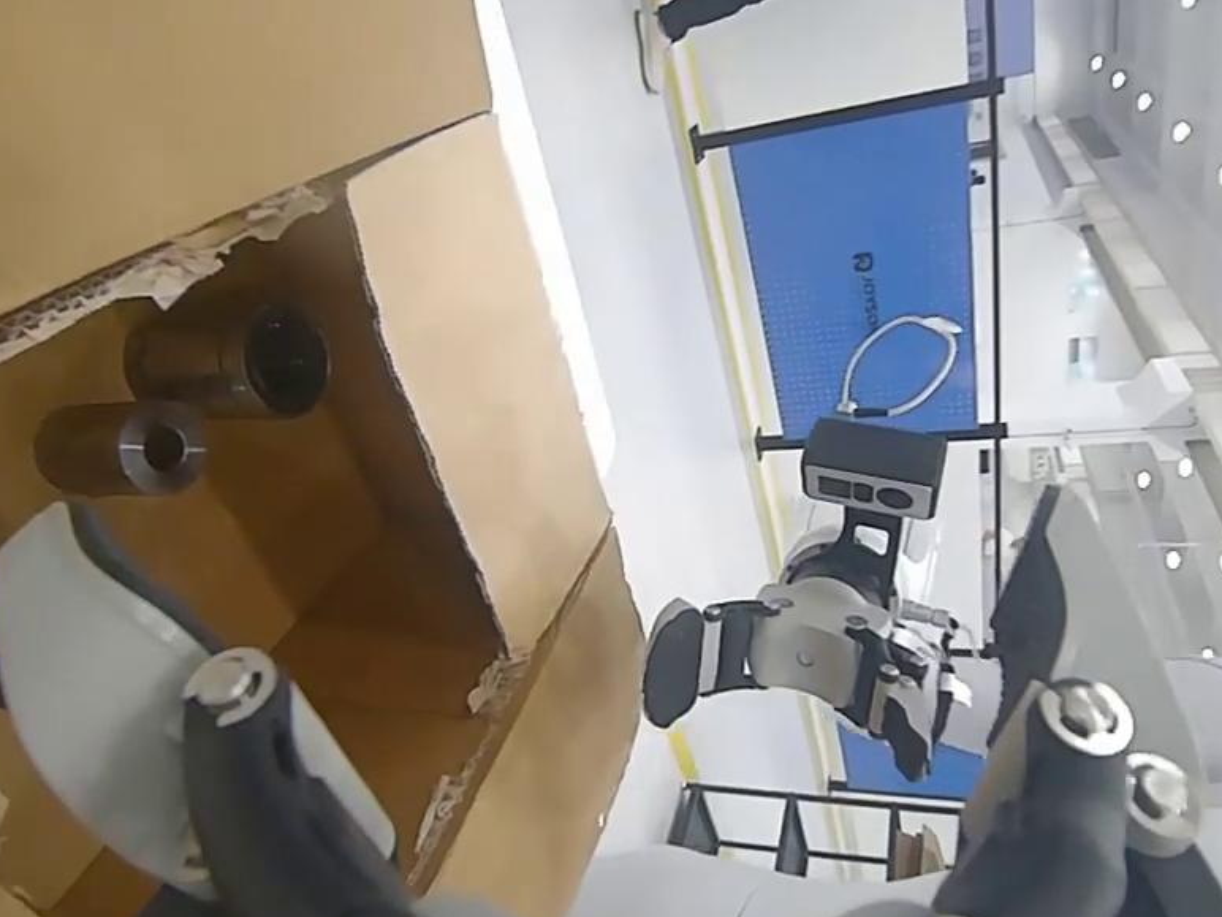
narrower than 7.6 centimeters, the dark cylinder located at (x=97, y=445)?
Yes
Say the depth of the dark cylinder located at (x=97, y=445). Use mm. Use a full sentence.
The range from the camera to the dark cylinder located at (x=97, y=445) is 279 millimeters.
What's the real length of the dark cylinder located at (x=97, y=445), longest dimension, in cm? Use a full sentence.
Measured end to end, the dark cylinder located at (x=97, y=445) is approximately 6.3 centimeters.
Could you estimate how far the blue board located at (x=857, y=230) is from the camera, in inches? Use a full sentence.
In this image, the depth of the blue board located at (x=857, y=230) is roughly 116.9 inches.
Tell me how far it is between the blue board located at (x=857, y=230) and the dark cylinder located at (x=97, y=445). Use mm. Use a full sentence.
The vector from the blue board located at (x=857, y=230) to the dark cylinder located at (x=97, y=445) has a length of 2994 millimeters.
